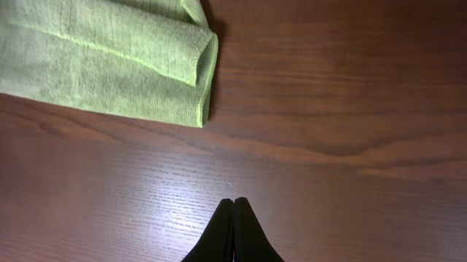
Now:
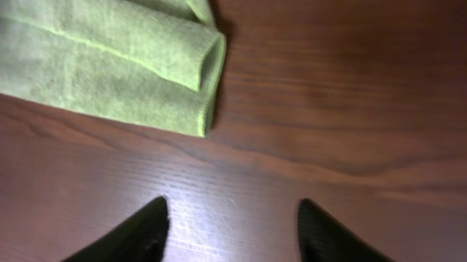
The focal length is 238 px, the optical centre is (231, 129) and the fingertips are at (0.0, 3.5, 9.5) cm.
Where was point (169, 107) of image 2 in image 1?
[170, 101]
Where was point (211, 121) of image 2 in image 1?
[208, 113]
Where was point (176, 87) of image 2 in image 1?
[175, 83]
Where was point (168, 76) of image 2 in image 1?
[167, 73]
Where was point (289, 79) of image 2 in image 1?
[276, 72]
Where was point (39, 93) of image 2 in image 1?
[48, 93]
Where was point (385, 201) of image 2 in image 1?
[363, 177]
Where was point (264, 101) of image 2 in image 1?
[255, 93]
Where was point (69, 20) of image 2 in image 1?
[73, 24]
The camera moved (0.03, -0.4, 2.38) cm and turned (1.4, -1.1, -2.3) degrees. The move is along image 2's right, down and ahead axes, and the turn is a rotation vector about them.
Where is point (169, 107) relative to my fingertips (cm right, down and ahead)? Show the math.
In image 1: (170, 101)
Lens distortion: small
Without the rotation = (170, 101) rotated by (-1.4, 1.1, 2.3) degrees = (176, 105)
Disparity in x = 176 − 169 = 7 px, too small to triangulate
Estimated depth ≈ 19.8 cm
Right of the camera = (x − centre x) × depth / focal length = (169 − 231) × 19.8 / 238 = -5.2 cm
Down from the camera = (y − centre y) × depth / focal length = (107 − 129) × 19.8 / 238 = -1.8 cm
From the fingertips = (right, down, depth) − fingertips = (-5.2, -1.8, 19.8) − (0.0, 3.5, 9.5) = (-5.2, -5.3, 10.3) cm
Between the fingers? no
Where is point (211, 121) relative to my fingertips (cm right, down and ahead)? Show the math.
In image 1: (208, 113)
Lens distortion: small
Without the rotation = (208, 113) rotated by (-1.4, 1.1, 2.3) degrees = (213, 118)
Disparity in y = 118 − 121 = -3 px, too small to triangulate
Estimated depth ≈ 21.1 cm
Right of the camera = (x − centre x) × depth / focal length = (211 − 231) × 21.1 / 238 = -1.8 cm
Down from the camera = (y − centre y) × depth / focal length = (121 − 129) × 21.1 / 238 = -0.7 cm
From the fingertips = (right, down, depth) − fingertips = (-1.8, -0.7, 21.1) − (0.0, 3.5, 9.5) = (-1.8, -4.2, 11.6) cm
Between the fingers? no
